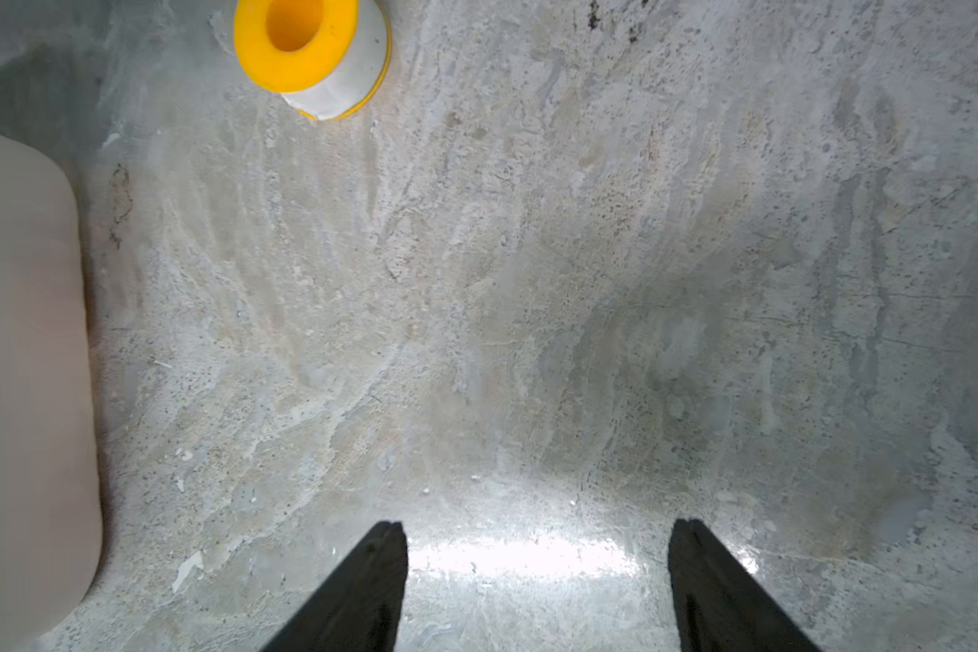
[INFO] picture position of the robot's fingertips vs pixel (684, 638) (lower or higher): higher
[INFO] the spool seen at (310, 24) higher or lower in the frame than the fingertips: higher
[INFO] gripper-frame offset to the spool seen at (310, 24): 9.4 cm left, 11.0 cm up, 14.1 cm forward
